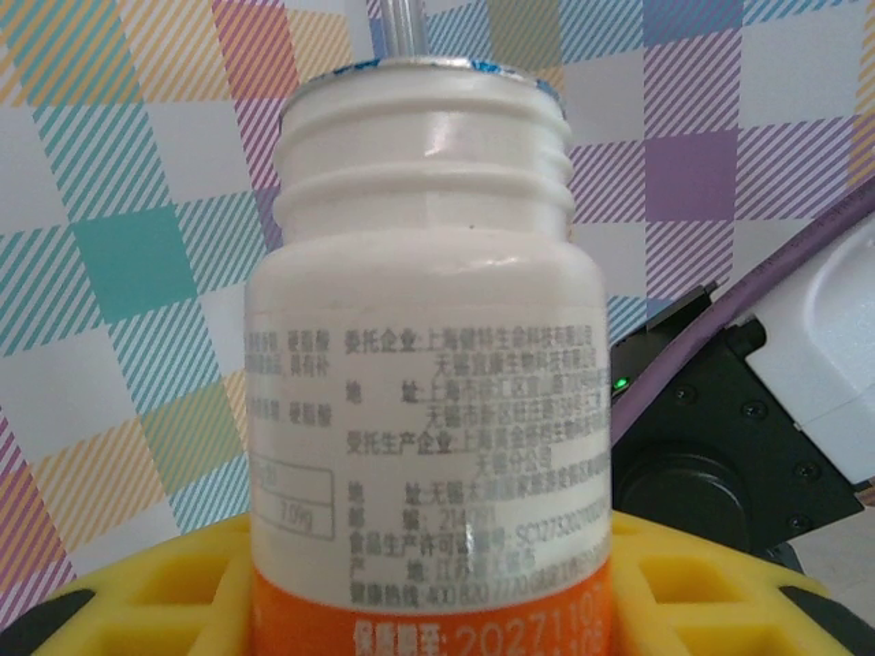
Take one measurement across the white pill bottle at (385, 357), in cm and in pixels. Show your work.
Physical size ≈ 4.2 cm
Edge pixels: (246, 358), (607, 356)
Apparent size = √((607 - 246)² + (358 - 356)²) = 361 px
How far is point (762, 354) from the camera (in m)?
0.140
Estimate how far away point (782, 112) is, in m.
0.484
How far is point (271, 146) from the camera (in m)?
0.575
